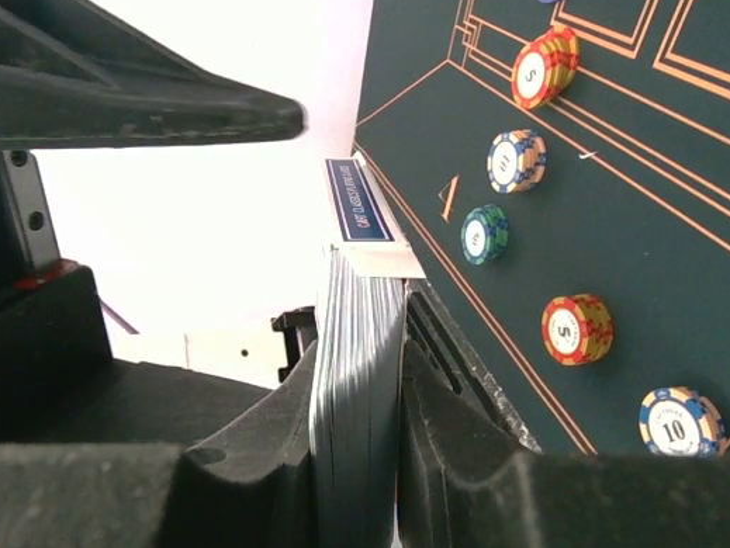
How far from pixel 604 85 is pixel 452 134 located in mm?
175

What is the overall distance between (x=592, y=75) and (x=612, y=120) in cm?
3.2

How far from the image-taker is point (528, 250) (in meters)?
0.38

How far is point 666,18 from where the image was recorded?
0.873 ft

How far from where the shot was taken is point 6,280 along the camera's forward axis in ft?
0.55

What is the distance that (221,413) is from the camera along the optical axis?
0.17m

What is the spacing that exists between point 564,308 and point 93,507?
0.32 m

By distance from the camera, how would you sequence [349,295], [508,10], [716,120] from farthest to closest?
[508,10] > [716,120] > [349,295]

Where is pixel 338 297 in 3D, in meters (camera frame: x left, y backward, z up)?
(0.005, -0.102, -0.004)

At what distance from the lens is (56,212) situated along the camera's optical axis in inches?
27.24

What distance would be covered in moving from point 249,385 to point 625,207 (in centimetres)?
22.6

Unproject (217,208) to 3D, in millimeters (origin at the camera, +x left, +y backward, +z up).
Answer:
(202, -759, 89)

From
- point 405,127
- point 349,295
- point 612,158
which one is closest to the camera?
point 349,295

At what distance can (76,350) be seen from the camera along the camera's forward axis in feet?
0.60

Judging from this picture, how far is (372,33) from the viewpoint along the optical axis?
626 millimetres

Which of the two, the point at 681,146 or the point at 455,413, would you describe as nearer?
the point at 455,413

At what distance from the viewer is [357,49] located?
26.65 inches

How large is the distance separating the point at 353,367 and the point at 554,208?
301 mm

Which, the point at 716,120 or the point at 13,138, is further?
the point at 716,120

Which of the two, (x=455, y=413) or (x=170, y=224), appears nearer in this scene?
(x=455, y=413)

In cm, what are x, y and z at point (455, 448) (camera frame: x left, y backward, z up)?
(-1.3, -7.6, -2.4)

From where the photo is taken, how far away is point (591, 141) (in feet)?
1.04

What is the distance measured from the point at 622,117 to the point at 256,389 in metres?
0.24
